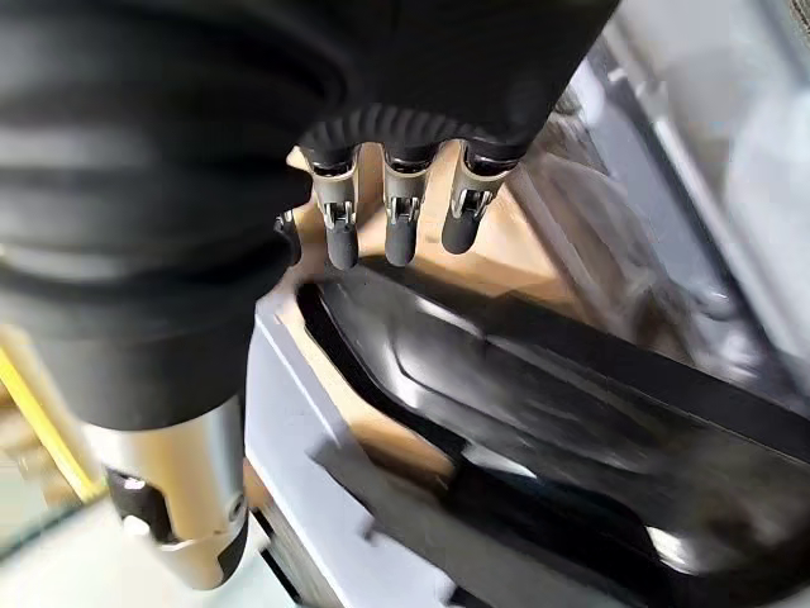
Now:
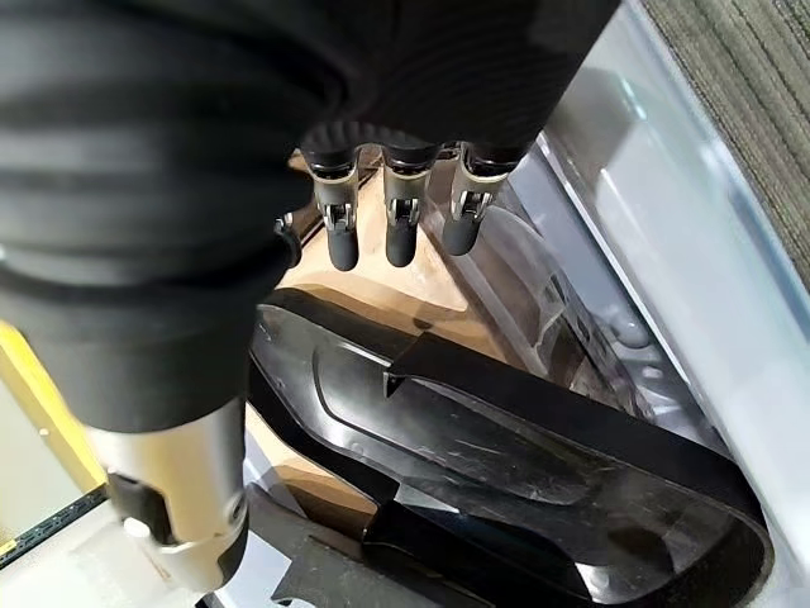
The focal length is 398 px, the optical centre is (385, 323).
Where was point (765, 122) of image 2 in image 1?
out of view
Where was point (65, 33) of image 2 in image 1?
on the gripper
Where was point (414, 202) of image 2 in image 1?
on the gripper
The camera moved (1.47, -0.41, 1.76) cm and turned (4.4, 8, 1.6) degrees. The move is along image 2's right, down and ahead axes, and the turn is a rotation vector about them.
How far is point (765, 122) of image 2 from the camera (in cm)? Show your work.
In image 1: out of view, so can't triangulate
Depth ~ 48.2 cm
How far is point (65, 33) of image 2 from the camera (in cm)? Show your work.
In image 1: it moves with the camera, so can't triangulate
Depth ~ 3.6 cm
